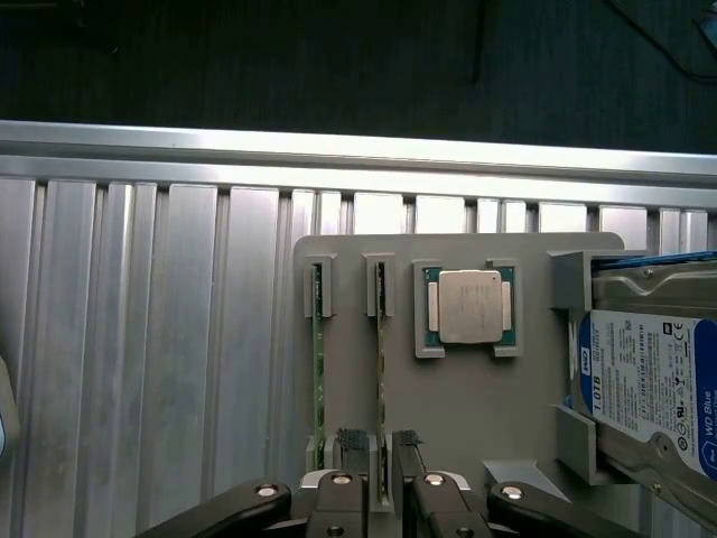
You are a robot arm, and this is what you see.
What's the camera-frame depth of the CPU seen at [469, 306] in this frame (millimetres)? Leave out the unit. 260
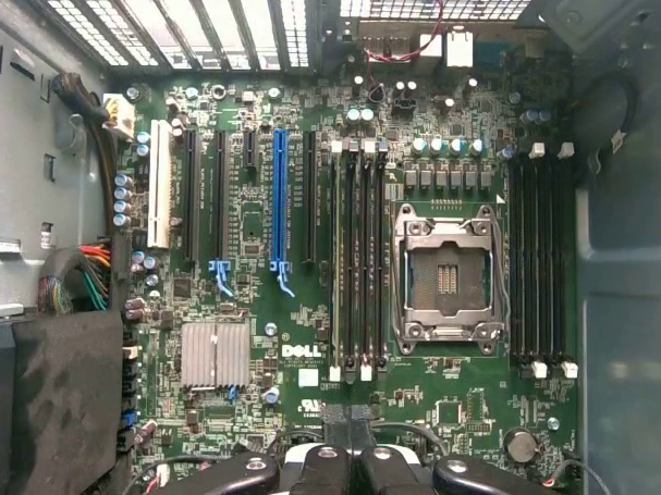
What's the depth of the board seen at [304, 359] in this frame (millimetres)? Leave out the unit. 295
